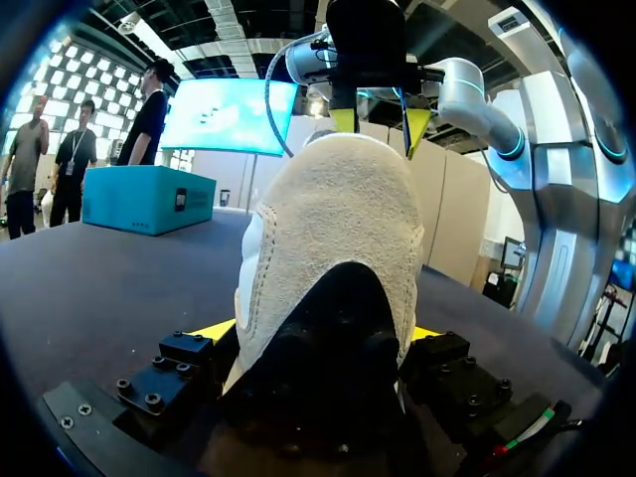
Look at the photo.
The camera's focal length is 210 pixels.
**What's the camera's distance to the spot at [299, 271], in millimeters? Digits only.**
69

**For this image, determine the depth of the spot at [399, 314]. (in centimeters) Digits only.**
7.0

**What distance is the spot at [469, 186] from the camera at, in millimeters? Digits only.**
2084

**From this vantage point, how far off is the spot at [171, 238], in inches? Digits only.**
13.6

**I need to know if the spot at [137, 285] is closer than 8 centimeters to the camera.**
no

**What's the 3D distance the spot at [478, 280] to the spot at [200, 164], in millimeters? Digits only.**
3843

